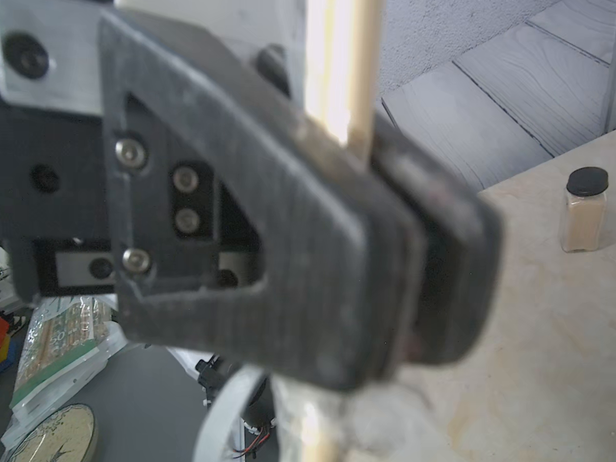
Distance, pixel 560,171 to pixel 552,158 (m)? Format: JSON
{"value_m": 0.113}
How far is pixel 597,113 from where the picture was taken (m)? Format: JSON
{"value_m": 0.656}
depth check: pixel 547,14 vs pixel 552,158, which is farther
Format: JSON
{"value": "pixel 552,158"}
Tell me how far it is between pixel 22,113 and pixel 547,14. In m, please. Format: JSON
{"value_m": 0.712}
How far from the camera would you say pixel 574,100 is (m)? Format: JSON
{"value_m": 0.638}
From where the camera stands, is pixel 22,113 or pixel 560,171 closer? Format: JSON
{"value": "pixel 22,113"}
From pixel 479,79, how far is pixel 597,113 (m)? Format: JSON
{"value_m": 0.267}
